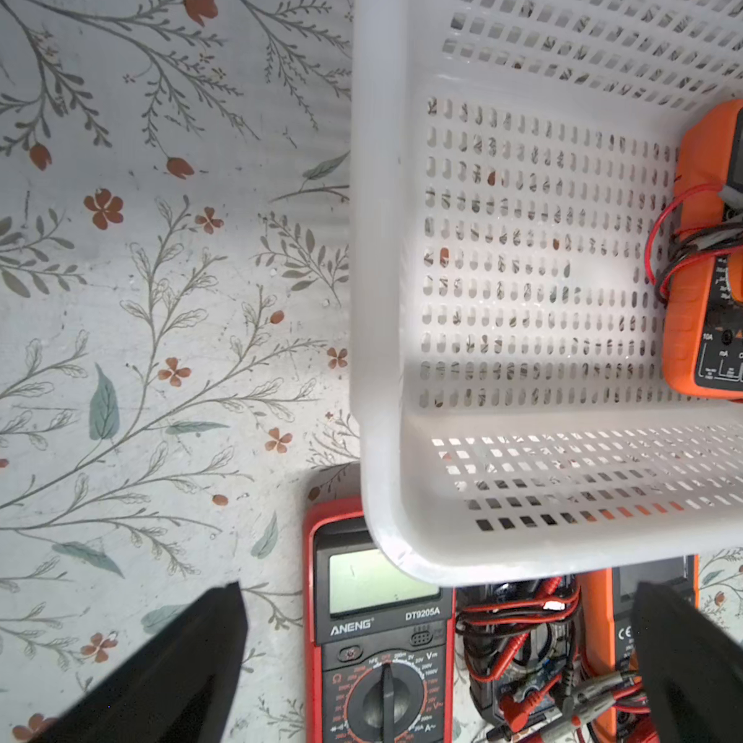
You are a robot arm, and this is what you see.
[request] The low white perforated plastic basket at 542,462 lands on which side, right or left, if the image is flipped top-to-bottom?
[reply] Right
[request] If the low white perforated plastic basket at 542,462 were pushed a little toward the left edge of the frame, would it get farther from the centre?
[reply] No
